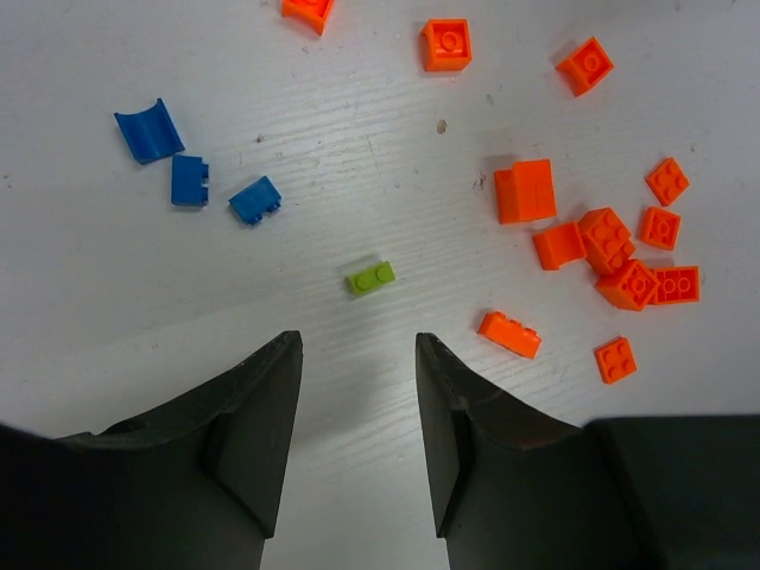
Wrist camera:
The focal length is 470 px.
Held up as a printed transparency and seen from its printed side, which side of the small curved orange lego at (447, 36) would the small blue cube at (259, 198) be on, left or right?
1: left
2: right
1
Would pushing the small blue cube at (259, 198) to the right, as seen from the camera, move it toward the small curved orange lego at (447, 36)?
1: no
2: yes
2
